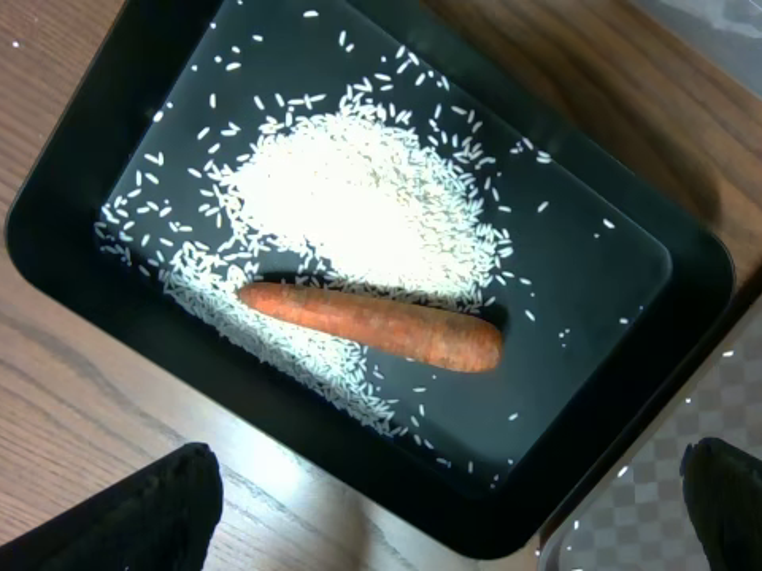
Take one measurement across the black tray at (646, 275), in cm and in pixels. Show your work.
Physical size ≈ 19.1 cm
Opposite edges: (256, 424), (486, 62)
Apparent size = √((486 - 256)² + (424 - 62)²) = 429 px
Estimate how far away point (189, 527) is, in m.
0.09
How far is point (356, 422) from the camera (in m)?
0.27
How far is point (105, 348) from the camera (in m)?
0.27
